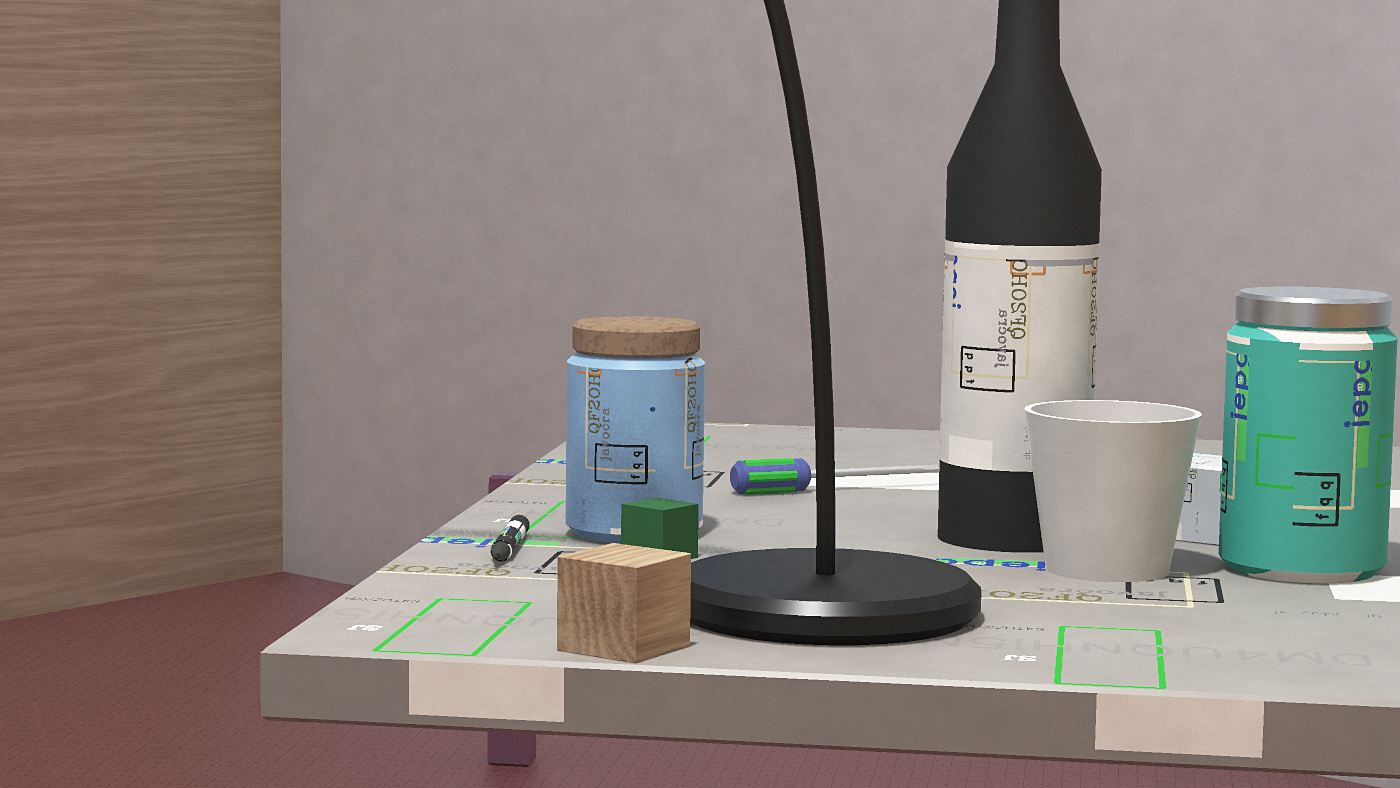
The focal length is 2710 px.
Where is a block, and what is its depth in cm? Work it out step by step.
Pixel: (661, 525)
Edges: (621, 520), (697, 531)
Size in the image = √((697 − 621)² + (531 − 520)²) = 77 px
True size ≈ 3.7 cm
Depth = focal length × true size / size in the image = 2710 × 3.7 / 77 = 130.2 cm
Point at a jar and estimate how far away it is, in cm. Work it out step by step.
Pixel: (632, 419)
Edges: (635, 316), (635, 500)
Size in the image = 500 − 316 = 184 px
True size ≈ 9.0 cm
Depth = focal length × true size / size in the image = 2710 × 9.0 / 184 = 132.6 cm
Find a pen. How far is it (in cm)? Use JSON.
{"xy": [510, 538], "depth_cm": 129.0}
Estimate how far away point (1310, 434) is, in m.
1.242
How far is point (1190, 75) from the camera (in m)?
3.737
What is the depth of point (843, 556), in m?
1.208
